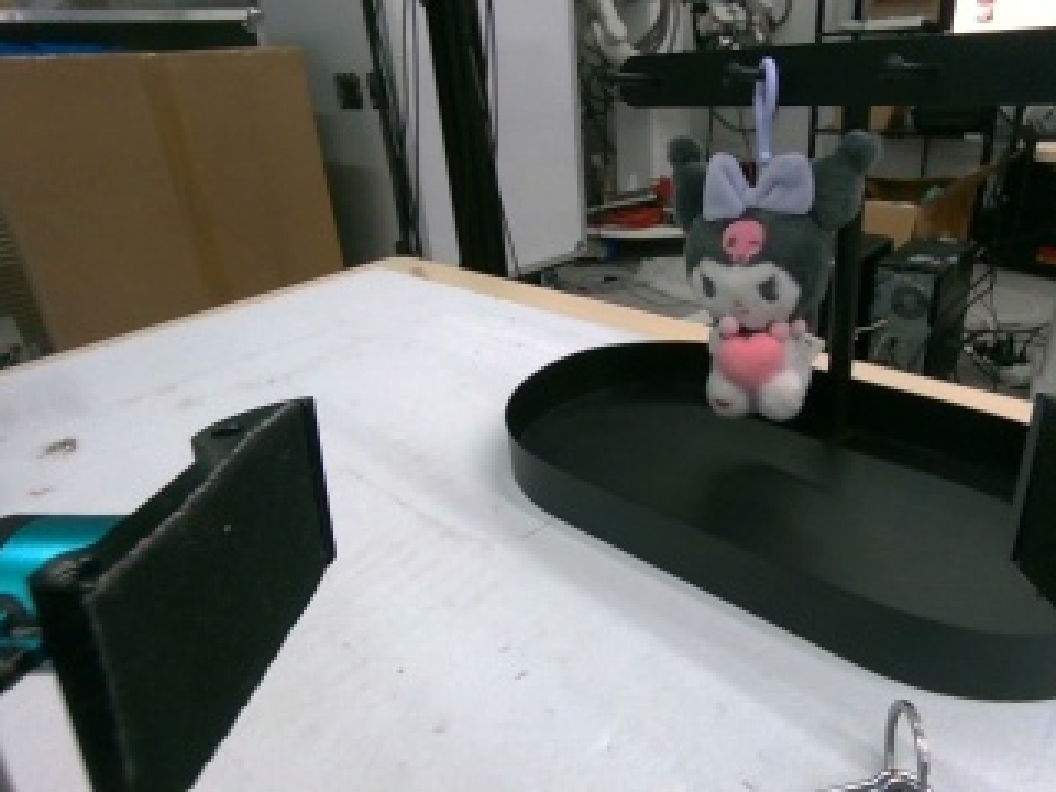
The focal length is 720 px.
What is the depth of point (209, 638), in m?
0.065
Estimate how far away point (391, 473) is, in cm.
38.1
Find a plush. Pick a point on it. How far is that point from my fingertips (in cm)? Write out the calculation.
Where the fingertips would meet: pixel (646, 437), depth ≈ 11.2 cm
Plush: pixel (763, 226), depth ≈ 31.1 cm
Ahead = object depth - fingertip depth = 31.1 - 11.2 = 19.9 cm
Right of the fingertips ≈ 6.7 cm
Down from the fingertips ≈ -8.0 cm
Distance = √(ahead² + right² + down²) = √(19.9² + 6.7² + (-8.0)²) = 22.5 cm
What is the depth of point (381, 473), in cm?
38.2
